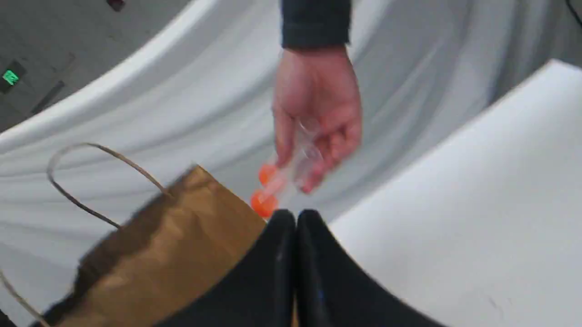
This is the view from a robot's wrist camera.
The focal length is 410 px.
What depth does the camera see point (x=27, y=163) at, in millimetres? About 1300 millimetres.
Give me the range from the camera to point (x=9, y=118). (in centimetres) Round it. About 425 centimetres.
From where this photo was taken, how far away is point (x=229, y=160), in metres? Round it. About 1.22 metres.
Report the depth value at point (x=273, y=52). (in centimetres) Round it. About 112 centimetres.
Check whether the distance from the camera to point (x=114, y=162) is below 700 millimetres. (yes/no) No.
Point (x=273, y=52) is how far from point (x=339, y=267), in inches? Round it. About 42 inches.
